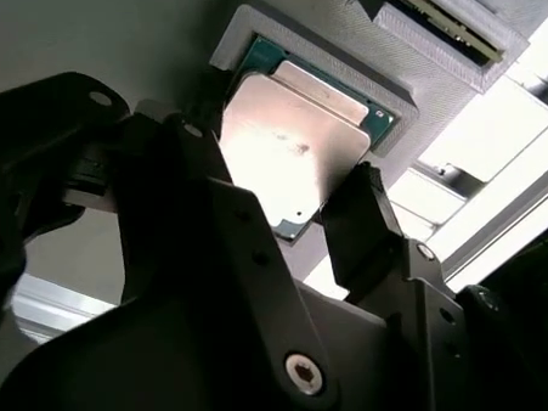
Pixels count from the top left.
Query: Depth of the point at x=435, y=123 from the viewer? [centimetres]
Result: Depth: 15 cm.
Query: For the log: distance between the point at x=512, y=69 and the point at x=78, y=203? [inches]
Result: The distance is about 5 in.
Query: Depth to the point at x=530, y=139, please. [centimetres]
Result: Depth: 17 cm.
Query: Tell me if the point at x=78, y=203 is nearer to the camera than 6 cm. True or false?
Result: false
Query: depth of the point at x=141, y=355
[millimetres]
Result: Roughly 66 mm.
